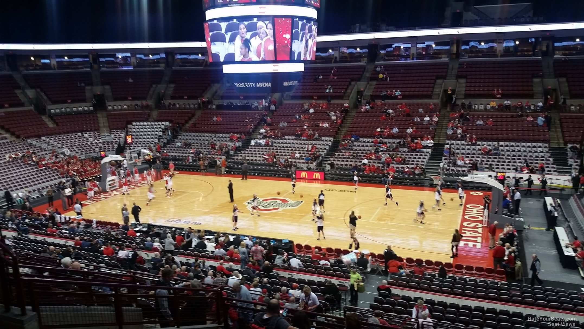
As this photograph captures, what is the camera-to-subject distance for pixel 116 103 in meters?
46.4

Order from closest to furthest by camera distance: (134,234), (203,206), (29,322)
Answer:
(29,322)
(134,234)
(203,206)

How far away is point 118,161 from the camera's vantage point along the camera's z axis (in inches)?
1304

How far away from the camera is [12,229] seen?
59.2 feet

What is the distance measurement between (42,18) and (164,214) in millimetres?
32360

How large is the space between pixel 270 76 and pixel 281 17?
2.91 metres

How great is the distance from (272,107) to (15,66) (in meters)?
29.4

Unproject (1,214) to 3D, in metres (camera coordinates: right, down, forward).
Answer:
(-15.18, 2.62, 21.47)

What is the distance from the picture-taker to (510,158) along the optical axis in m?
28.2

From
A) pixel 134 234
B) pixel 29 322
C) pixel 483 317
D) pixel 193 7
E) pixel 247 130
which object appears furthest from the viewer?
pixel 193 7

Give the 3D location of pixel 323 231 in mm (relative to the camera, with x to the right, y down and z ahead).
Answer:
(1519, 3228, 19750)

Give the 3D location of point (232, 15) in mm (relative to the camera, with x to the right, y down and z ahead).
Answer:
(-2823, -7099, 19562)

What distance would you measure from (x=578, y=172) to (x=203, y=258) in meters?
23.7

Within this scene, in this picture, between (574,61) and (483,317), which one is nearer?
(483,317)

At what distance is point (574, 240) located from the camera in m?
15.4

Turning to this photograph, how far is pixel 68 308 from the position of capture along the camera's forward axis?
19.2ft

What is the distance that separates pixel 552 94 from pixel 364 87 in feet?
53.1

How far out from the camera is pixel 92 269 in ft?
34.0

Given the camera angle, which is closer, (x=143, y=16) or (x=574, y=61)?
(x=574, y=61)

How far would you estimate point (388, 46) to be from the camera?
45594mm

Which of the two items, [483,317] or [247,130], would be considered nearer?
[483,317]

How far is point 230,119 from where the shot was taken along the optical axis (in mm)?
40875

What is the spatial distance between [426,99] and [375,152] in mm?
9086
